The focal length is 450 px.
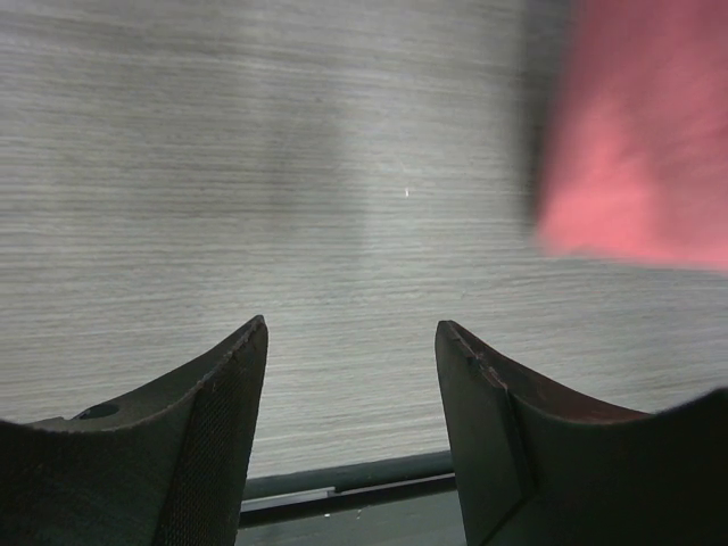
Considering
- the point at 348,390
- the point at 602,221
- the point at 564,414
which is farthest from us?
the point at 348,390

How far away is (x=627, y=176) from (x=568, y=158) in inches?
1.14

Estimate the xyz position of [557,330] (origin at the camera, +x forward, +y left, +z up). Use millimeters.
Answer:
(286, -124, -35)

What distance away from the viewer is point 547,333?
28.5cm

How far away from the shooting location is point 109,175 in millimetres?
180

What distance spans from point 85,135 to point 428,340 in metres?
0.193

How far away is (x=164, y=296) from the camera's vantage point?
0.676 ft

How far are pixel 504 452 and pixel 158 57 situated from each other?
17.9cm

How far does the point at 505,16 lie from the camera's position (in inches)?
7.85

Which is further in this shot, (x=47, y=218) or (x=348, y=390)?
(x=348, y=390)

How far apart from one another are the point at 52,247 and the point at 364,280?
5.49 inches

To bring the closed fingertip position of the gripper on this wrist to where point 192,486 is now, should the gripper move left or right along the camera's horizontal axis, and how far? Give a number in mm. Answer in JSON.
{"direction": "left", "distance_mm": 28}

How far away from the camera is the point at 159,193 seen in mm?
188

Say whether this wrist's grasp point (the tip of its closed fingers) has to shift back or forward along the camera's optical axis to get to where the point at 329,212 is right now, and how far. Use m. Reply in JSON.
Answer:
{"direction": "forward", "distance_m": 0.063}

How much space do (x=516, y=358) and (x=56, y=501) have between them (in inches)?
10.73

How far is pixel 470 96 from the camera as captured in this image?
209mm

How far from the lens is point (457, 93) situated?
20.7 cm

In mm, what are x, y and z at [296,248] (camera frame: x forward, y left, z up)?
(215, 33, 13)

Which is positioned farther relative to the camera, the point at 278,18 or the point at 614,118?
the point at 614,118

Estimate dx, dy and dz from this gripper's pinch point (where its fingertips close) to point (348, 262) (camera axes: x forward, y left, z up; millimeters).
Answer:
(76, 5, 25)

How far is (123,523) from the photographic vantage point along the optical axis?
6.2 centimetres

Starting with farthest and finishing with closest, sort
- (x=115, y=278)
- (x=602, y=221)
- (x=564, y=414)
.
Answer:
(x=602, y=221), (x=115, y=278), (x=564, y=414)

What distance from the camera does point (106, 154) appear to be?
177 mm

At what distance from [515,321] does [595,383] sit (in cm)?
9.9

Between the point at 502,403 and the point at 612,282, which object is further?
the point at 612,282

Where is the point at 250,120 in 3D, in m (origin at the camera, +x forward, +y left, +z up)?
(0.187, 0.048, 0.065)

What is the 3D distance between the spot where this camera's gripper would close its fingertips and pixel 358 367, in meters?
0.110
